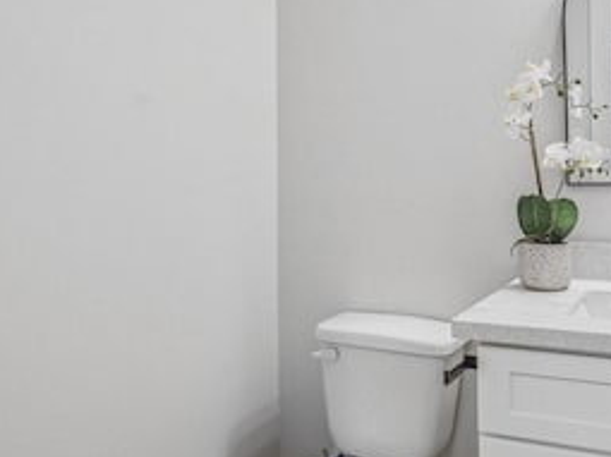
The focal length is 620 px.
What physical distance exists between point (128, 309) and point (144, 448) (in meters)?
0.35

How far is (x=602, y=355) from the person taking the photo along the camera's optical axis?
3.54 feet

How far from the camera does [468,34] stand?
1685 mm

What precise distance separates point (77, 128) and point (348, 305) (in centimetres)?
88

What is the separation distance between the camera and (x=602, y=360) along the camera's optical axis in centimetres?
108

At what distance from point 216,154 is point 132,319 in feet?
1.63

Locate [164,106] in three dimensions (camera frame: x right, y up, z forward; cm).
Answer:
(-33, 31, 170)

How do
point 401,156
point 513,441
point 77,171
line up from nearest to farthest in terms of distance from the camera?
point 513,441 → point 77,171 → point 401,156

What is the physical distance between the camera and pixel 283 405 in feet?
6.98

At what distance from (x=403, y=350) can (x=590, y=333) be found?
61 cm

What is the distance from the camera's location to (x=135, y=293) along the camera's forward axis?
1663mm

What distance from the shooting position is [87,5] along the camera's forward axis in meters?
1.51

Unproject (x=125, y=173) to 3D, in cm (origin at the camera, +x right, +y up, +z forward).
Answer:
(-39, 14, 162)

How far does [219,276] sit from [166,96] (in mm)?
515

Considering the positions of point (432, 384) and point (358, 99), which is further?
point (358, 99)

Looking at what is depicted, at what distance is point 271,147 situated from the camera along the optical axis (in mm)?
2059

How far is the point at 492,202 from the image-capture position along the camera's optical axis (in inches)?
66.1

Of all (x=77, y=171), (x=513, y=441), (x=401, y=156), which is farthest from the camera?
(x=401, y=156)

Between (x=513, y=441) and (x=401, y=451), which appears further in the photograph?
(x=401, y=451)

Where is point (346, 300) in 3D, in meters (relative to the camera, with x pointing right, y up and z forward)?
(0.15, -0.22, 1.96)

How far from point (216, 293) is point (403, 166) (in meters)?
0.64

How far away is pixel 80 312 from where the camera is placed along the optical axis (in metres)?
1.55

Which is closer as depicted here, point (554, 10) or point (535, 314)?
point (535, 314)
